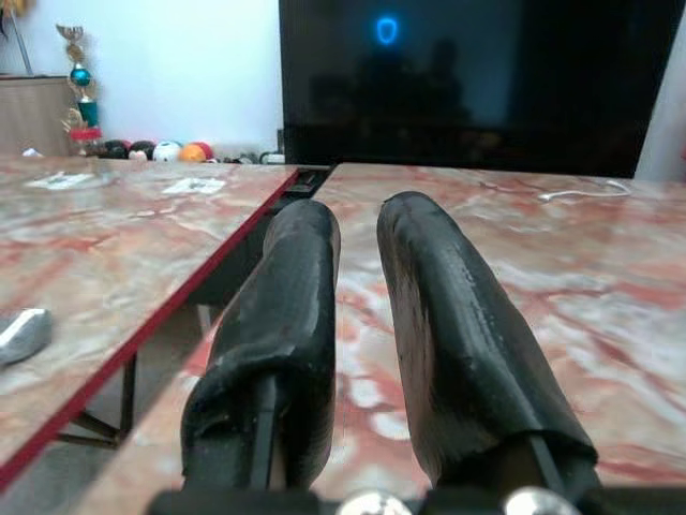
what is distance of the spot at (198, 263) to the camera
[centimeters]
About 52.9 cm from the camera.
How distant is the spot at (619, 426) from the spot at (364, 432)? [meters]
Roughly 0.169 m in a straight line.
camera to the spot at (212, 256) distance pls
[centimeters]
That's 55.2 cm.
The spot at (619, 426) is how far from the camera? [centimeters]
Estimated at 28.6 cm.
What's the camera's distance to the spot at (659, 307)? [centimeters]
42.6 cm from the camera.
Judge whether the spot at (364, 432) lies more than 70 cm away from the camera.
No
